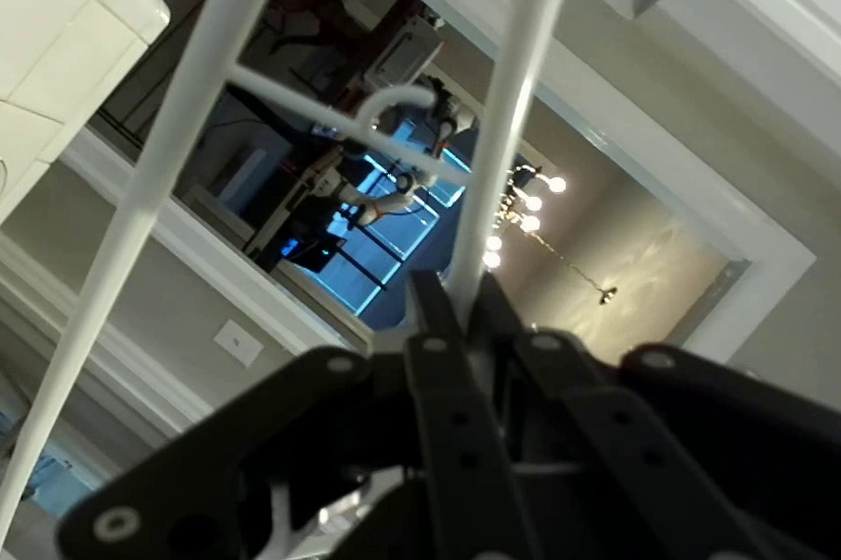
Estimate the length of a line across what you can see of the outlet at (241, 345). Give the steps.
True span ≈ 11.4 cm
Edge pixels: (221, 328), (255, 357)
Span in the image = √((255 − 221)² + (357 − 328)²) = 45 px
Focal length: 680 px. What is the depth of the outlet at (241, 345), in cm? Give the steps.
Depth = focal length × true span / span in the image = 680 × 11.4 / 45 = 172.3 cm
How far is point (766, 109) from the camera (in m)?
1.654
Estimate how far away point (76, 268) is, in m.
1.707
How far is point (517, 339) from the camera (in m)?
0.131
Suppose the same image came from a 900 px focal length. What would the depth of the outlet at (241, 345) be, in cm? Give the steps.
Depth = focal length × true span / span in the image = 900 × 11.4 / 45 = 228.0 cm
